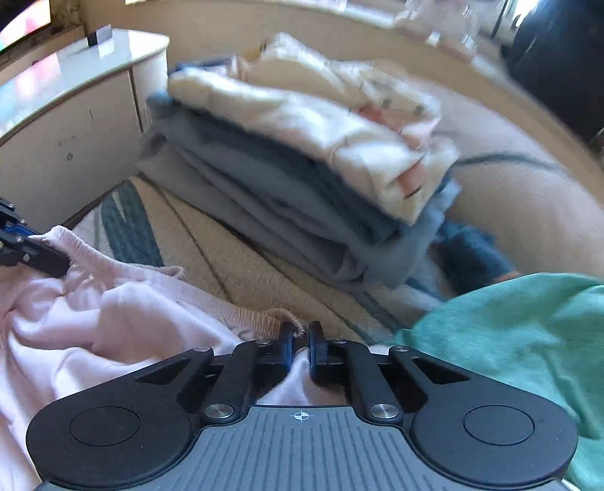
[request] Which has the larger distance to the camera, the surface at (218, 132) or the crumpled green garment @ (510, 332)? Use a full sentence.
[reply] Seen from the camera, of the surface at (218, 132) and the crumpled green garment @ (510, 332) the further one is the surface at (218, 132).
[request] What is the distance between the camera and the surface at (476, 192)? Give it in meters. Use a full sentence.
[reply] Along the camera's viewing axis, the surface at (476, 192) is 0.260 m out.
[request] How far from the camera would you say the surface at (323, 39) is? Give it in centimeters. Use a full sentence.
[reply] The surface at (323, 39) lies at roughly 53.0 cm from the camera.
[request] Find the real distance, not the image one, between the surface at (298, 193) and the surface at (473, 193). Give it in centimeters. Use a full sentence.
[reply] Going straight from the surface at (298, 193) to the surface at (473, 193) covers 20.4 cm.
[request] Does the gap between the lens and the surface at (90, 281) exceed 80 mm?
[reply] Yes.
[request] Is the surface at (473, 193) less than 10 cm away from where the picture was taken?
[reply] No.
